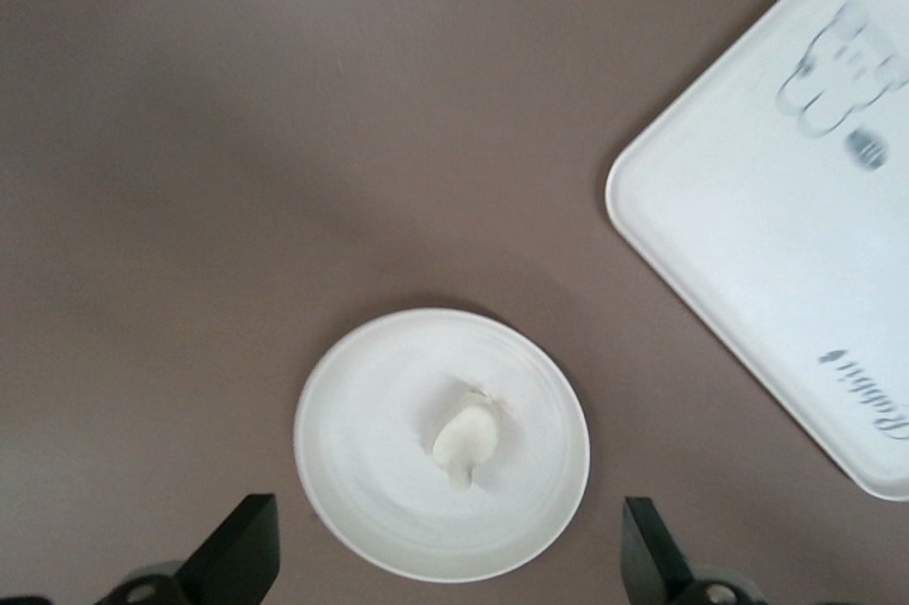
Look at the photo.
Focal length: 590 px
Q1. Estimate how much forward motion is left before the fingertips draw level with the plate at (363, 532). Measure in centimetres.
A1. 24.7 cm

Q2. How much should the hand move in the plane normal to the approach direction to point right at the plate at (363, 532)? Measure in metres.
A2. 0.079 m to the left, 0.121 m down

